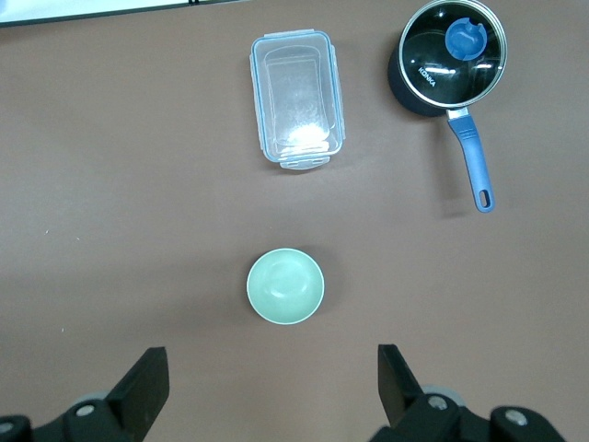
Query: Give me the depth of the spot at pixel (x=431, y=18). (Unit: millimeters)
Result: 562 millimeters
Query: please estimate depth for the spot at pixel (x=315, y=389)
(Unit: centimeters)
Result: 68.0 centimeters
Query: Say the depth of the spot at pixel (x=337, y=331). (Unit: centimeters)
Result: 67.4 centimeters
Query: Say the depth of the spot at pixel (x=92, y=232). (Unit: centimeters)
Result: 65.8 centimeters
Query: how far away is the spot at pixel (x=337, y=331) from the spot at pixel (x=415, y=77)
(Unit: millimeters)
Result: 471 millimeters
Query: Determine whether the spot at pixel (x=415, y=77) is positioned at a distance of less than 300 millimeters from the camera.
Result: no
